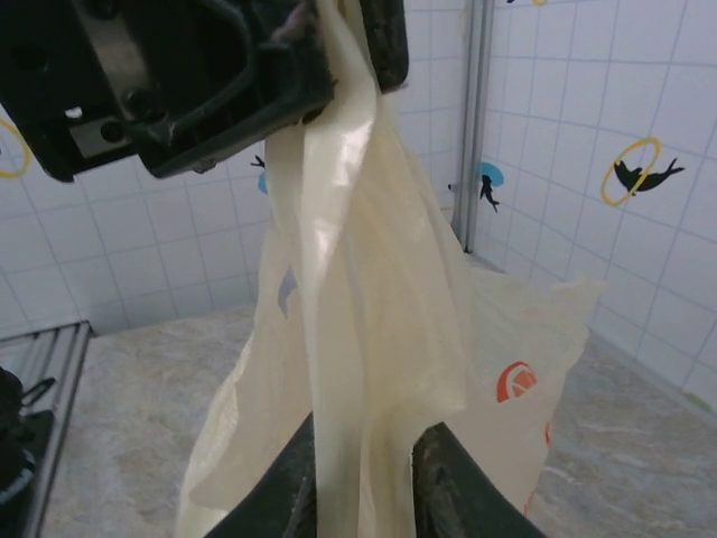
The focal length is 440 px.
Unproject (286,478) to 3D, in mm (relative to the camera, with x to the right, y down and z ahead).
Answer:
(-11, 31, 64)

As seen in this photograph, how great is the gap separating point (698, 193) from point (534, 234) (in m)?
0.282

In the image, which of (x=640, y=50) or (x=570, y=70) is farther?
(x=570, y=70)

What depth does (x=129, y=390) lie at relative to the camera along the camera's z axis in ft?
1.926

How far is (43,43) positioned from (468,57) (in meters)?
0.790

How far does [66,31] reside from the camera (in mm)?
106

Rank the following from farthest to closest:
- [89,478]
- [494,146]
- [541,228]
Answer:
[494,146], [541,228], [89,478]

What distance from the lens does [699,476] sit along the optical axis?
446 millimetres

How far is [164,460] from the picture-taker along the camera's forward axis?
1.600 ft

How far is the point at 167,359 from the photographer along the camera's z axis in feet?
2.115

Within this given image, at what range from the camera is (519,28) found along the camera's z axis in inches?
27.58

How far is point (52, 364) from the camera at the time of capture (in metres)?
0.639

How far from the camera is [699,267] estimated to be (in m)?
0.521

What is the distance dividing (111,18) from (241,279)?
0.744 metres

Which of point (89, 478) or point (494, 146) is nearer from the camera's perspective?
point (89, 478)

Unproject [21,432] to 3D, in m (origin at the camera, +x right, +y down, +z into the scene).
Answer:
(-0.405, 0.193, 0.515)

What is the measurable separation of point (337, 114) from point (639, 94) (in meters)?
0.614
